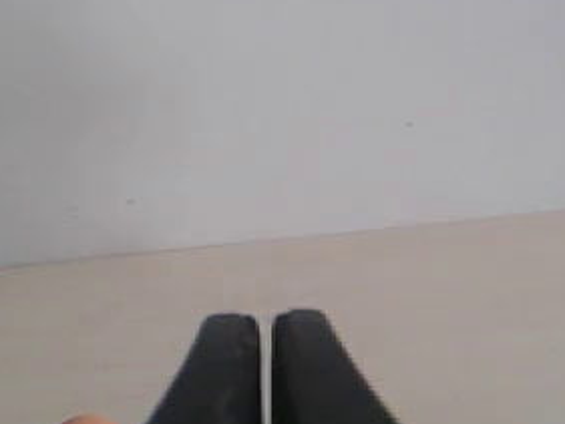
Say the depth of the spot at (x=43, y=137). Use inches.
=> Somewhere near 27.4 inches.
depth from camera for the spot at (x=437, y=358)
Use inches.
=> About 22.3 inches.
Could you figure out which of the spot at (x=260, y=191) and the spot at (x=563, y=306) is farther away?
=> The more distant is the spot at (x=260, y=191).
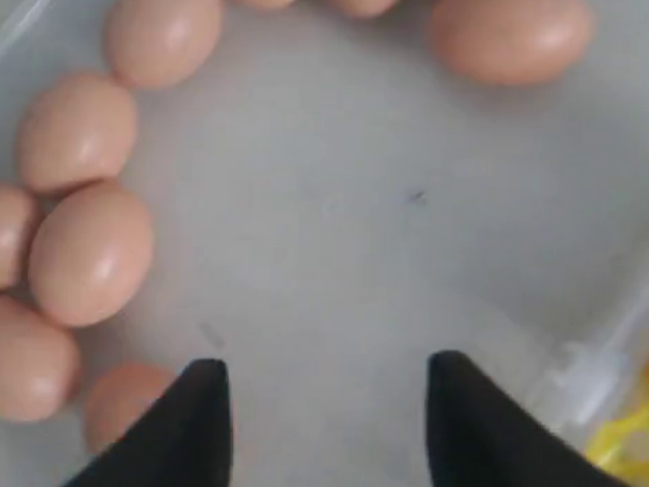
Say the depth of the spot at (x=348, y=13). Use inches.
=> Somewhere near 10.7 inches.
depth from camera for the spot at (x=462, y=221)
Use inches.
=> About 10.9 inches.
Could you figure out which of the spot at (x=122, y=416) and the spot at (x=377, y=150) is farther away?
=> The more distant is the spot at (x=377, y=150).
